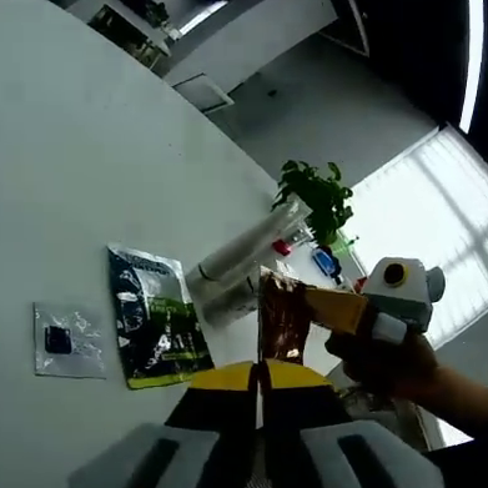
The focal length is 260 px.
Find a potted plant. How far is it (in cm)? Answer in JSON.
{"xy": [325, 195], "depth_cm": 100.8}
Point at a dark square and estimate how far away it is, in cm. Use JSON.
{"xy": [59, 336], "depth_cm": 16.0}
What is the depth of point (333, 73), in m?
2.813
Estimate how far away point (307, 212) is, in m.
0.323
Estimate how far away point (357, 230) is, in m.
2.482
